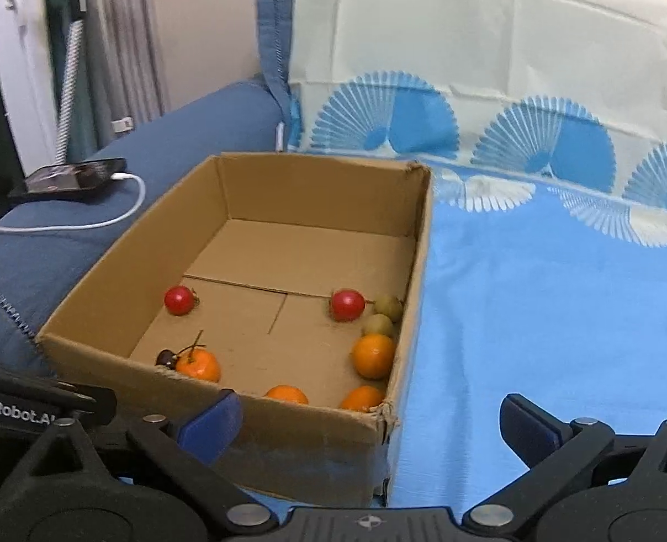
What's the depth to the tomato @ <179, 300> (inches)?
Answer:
about 16.6 in
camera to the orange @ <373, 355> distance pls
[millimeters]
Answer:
about 330 mm
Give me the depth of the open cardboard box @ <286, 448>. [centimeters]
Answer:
about 24.6 cm
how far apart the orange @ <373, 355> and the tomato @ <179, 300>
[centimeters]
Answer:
about 22.1 cm
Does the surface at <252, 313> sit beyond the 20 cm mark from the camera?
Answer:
yes
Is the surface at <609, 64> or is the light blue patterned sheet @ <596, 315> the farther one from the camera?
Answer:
the surface at <609, 64>
